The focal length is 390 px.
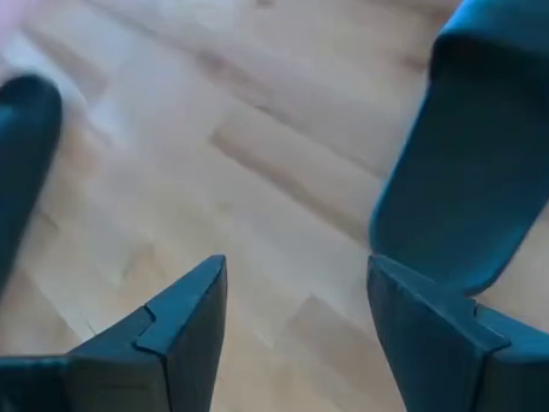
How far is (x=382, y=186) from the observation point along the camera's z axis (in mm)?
255

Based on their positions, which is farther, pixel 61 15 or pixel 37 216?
pixel 61 15

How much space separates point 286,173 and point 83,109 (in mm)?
211

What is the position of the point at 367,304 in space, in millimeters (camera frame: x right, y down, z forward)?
(56, 60, 237)

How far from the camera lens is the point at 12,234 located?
32.3 centimetres

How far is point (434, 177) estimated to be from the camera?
0.717ft

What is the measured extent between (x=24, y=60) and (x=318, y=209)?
0.359 metres

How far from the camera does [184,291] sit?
0.259 ft

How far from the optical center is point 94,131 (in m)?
0.344

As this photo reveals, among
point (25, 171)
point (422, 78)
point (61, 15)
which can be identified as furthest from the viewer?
point (61, 15)

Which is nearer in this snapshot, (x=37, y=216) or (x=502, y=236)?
(x=502, y=236)

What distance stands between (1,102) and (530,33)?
0.410 metres

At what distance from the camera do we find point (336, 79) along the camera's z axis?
28.8cm

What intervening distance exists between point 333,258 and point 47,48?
36.6 centimetres

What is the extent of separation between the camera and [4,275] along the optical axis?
1.049ft

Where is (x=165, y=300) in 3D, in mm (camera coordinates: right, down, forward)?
(-21, 18, 74)

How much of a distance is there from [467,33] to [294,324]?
0.193m

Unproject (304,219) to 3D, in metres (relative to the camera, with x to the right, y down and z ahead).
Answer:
(0.020, 0.009, 0.264)

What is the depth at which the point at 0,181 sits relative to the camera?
0.309 m

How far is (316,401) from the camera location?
229 mm

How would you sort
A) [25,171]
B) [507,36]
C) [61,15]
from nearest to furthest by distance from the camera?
[507,36]
[25,171]
[61,15]

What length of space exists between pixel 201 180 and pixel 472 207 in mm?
185

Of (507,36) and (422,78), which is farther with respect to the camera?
(422,78)
